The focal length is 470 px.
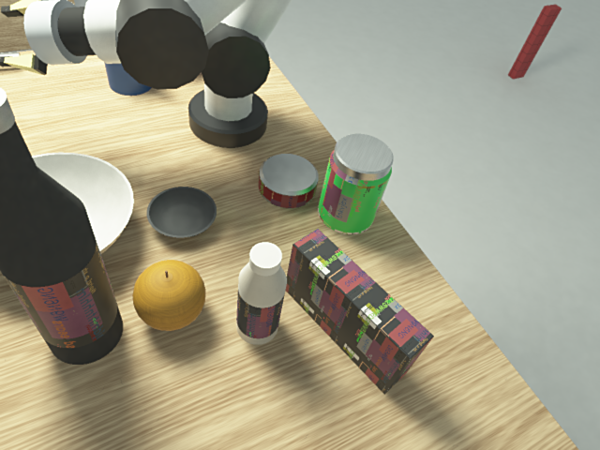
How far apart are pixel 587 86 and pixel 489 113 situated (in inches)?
27.69

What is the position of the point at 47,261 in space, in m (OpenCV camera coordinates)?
(-0.191, 0.027, 0.353)

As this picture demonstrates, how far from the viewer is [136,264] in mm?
572

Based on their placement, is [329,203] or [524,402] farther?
[329,203]

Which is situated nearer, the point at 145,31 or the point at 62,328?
the point at 62,328

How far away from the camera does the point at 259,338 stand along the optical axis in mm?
515

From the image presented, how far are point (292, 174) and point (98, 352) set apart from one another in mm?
335

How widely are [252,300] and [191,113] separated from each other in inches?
14.99

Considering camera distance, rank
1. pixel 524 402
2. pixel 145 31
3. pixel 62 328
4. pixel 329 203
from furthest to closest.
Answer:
pixel 329 203 > pixel 524 402 > pixel 145 31 > pixel 62 328

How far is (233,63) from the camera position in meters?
0.628

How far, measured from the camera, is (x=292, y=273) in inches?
21.27

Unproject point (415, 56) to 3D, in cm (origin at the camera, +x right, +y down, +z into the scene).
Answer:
(58.6, -85.1, 235.7)

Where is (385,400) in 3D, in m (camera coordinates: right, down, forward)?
(0.093, 0.190, 0.503)

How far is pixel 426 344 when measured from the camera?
45.3cm

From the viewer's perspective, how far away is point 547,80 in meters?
2.377

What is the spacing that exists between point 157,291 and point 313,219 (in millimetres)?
257

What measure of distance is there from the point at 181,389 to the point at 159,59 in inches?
13.91

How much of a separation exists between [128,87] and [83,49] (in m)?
0.234

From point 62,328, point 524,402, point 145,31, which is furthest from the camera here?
point 524,402

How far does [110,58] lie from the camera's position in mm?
537

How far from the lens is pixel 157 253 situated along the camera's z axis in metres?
0.587

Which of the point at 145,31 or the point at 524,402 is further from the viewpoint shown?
the point at 524,402

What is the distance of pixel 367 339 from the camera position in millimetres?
480
